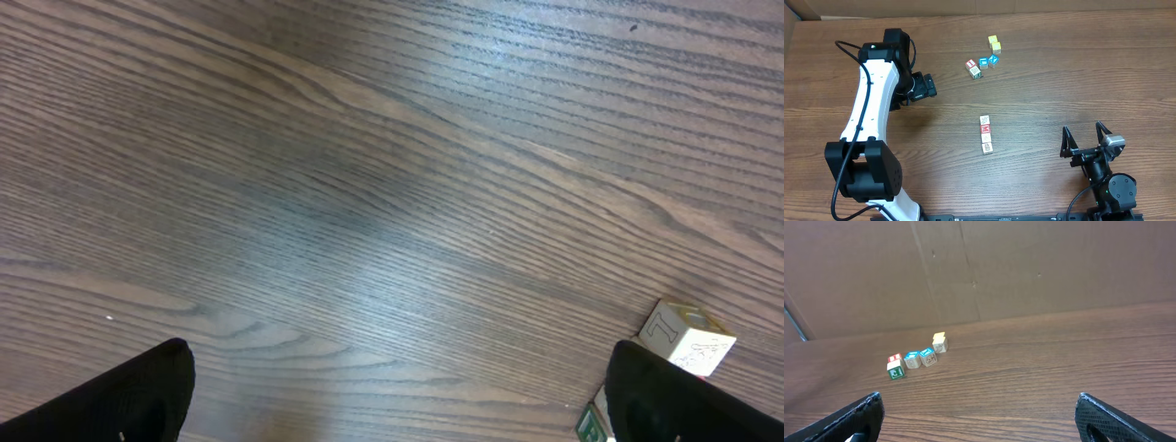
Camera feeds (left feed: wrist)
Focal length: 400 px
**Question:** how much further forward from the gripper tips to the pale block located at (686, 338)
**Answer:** It's 10.3 centimeters.

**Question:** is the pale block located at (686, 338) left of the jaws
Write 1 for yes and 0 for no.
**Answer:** 0

